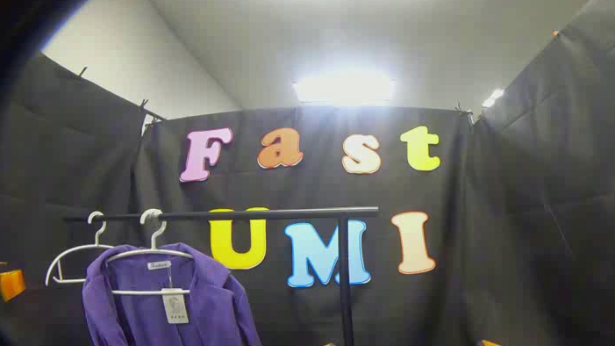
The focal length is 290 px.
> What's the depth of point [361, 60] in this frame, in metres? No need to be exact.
2.9
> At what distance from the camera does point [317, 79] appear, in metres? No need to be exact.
3.4
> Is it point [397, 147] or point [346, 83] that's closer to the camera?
point [397, 147]
